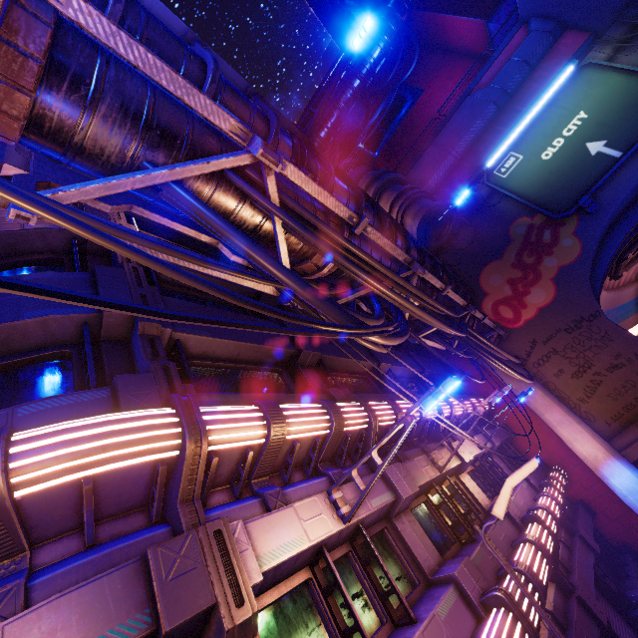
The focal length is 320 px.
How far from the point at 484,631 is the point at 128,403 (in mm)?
6809

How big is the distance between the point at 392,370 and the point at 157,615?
42.1 ft

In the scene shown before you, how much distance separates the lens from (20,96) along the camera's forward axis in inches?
115

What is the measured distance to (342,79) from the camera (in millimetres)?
37312

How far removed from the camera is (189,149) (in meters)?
4.03

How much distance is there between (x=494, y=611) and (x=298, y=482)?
4175 mm

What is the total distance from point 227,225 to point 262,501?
4431 millimetres

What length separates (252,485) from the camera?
5555mm

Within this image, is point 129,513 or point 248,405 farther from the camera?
point 248,405

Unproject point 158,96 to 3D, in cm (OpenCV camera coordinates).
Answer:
(-190, -263, 377)

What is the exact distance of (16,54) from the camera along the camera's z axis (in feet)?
9.14

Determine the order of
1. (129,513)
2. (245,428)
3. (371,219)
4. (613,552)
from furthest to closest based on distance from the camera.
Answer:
(613,552) → (371,219) → (245,428) → (129,513)

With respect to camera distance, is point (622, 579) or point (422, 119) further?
point (422, 119)

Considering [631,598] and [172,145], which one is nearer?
[172,145]

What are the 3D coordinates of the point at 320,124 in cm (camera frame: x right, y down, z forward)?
(18, -2386, 3906)

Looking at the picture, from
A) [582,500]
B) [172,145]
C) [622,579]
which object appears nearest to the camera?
[172,145]

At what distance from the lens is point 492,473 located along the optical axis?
43.8ft

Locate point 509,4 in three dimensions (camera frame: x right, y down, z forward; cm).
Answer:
(1610, -2653, 2691)

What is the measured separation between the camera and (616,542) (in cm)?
1549

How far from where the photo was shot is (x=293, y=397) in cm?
774

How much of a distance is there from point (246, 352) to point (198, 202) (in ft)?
17.0

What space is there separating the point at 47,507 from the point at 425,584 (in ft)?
22.2

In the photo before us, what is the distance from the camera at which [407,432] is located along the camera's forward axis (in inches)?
211
